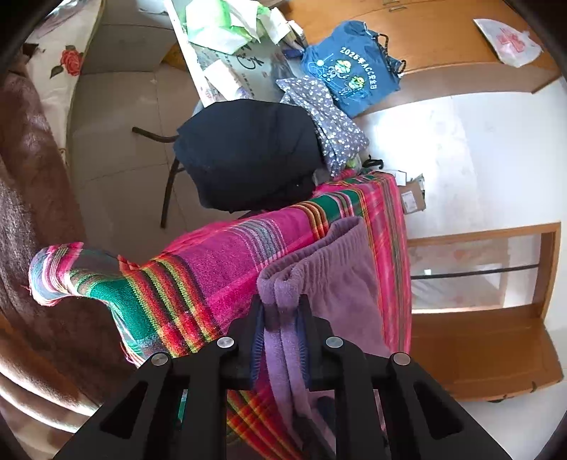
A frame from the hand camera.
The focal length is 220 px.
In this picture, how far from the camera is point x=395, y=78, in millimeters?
478
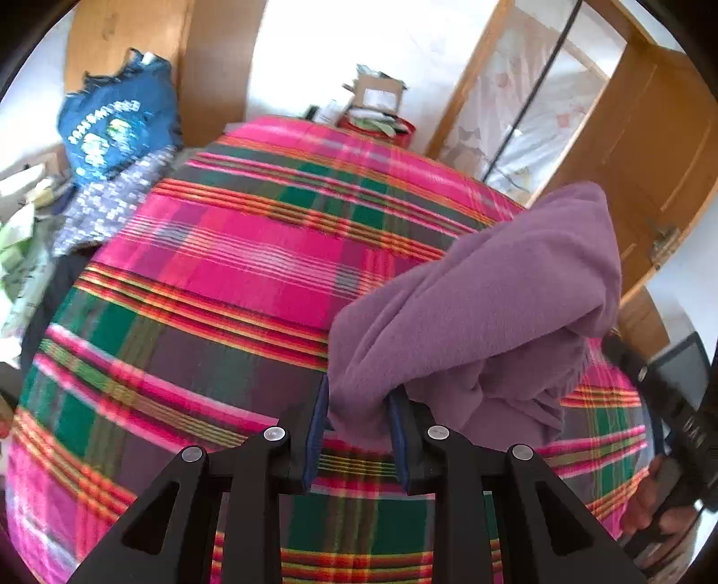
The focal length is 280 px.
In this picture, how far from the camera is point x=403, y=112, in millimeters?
1020
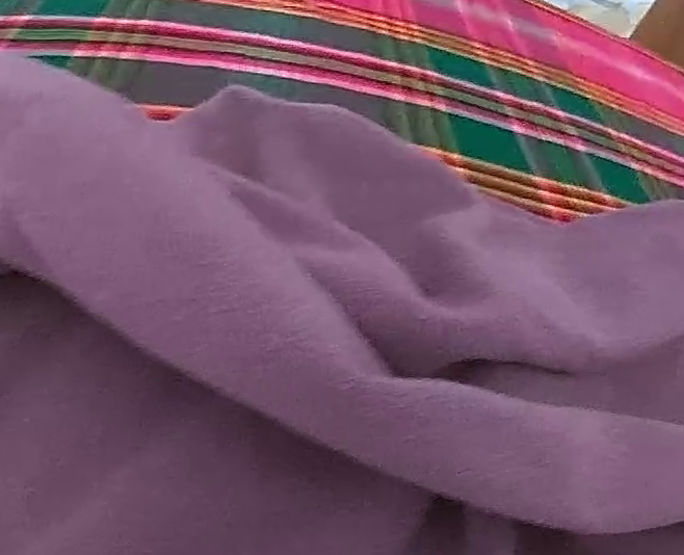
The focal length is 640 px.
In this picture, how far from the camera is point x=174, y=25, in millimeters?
284
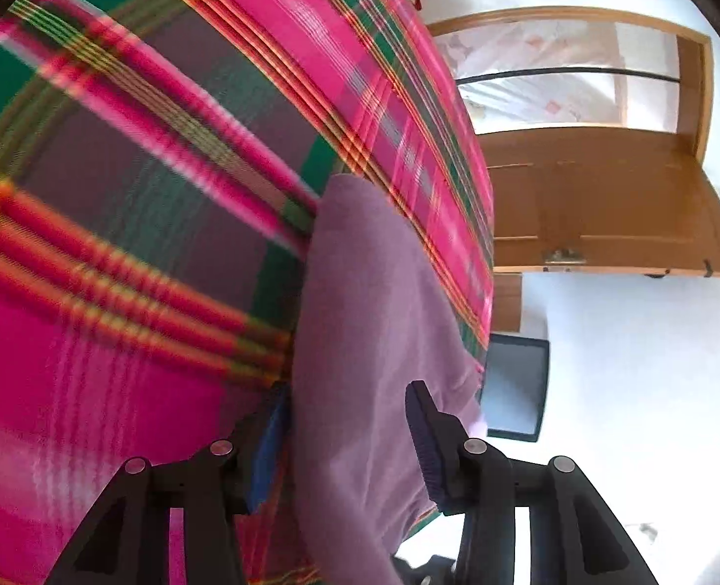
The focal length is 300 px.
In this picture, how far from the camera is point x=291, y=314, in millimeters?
150
